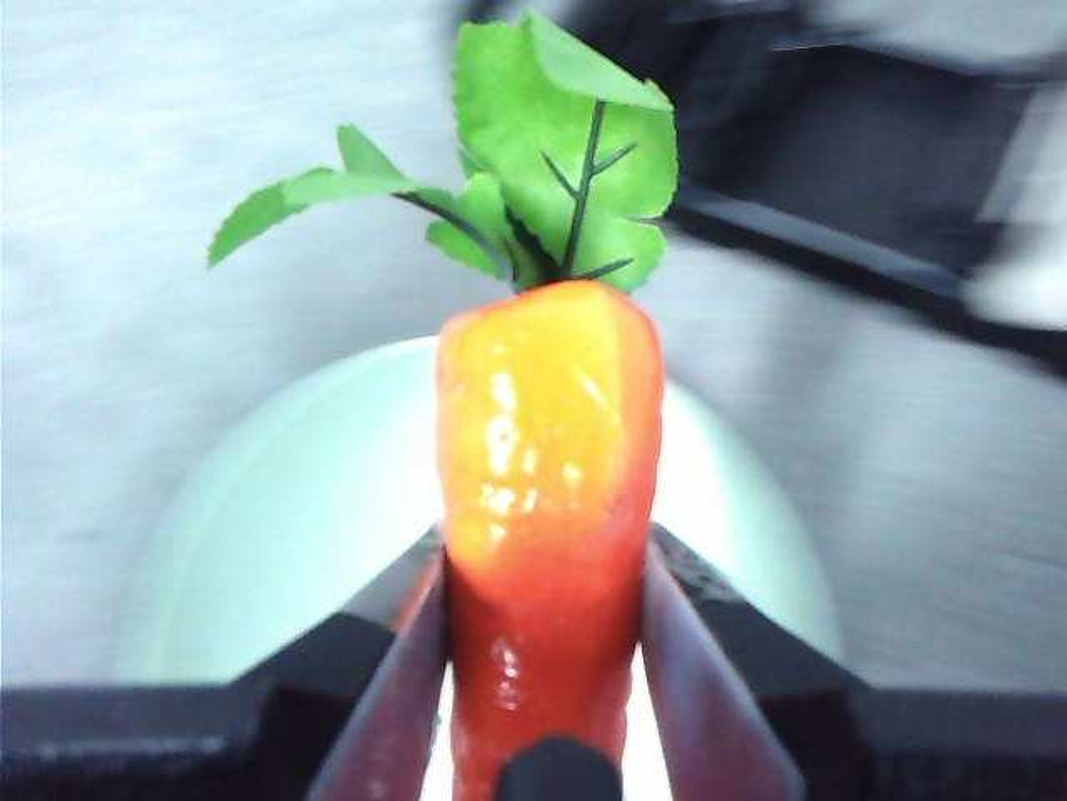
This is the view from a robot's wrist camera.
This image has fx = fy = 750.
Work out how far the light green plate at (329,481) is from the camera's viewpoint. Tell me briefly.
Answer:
Around 28.0 centimeters.
